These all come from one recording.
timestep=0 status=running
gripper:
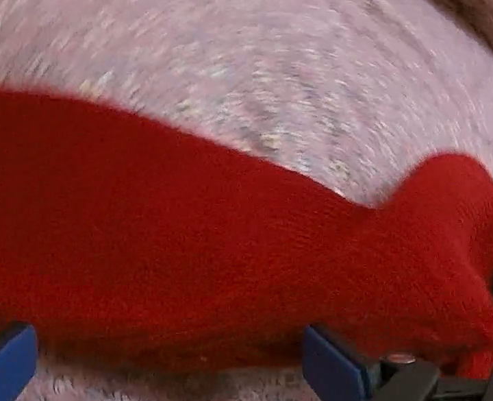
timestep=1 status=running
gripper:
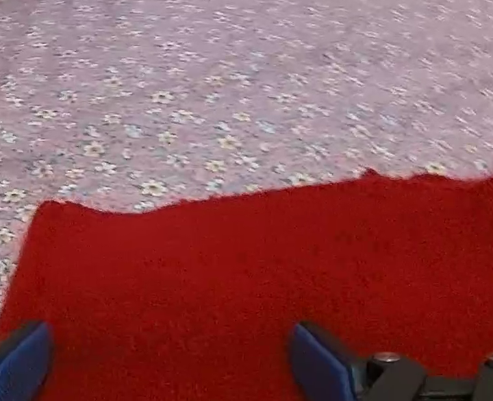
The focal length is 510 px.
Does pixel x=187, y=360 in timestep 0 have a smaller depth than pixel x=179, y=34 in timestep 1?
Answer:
Yes.
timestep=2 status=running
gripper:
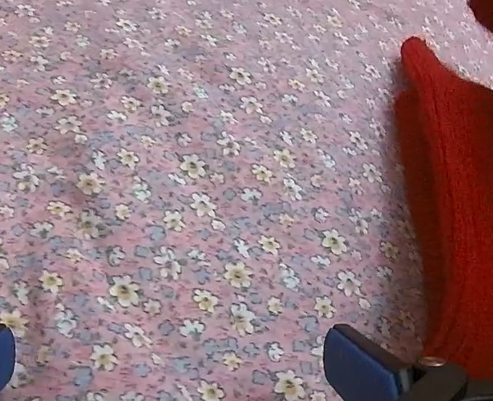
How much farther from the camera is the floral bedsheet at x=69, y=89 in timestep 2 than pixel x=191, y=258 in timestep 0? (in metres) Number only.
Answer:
0.035
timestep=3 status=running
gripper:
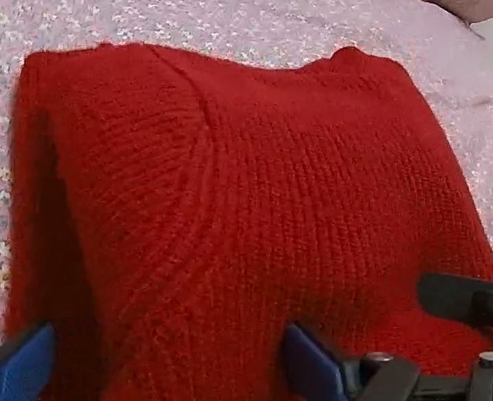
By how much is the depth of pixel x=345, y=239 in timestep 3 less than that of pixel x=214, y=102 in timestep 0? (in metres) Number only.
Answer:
0.093
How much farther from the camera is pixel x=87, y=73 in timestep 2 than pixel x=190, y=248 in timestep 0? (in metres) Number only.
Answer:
0.043
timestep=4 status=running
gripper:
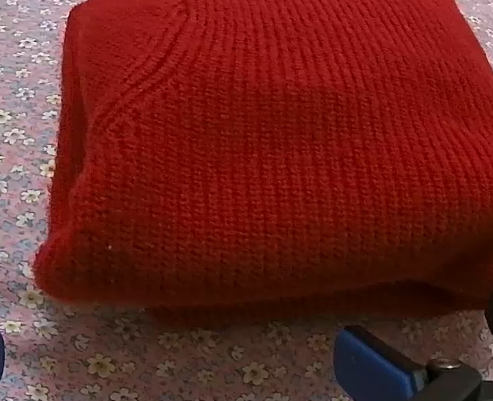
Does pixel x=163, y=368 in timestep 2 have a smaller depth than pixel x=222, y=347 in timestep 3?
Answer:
No.
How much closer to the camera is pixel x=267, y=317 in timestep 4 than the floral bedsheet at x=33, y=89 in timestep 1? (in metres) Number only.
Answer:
0.077
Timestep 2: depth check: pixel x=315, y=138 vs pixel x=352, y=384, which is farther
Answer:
pixel x=315, y=138
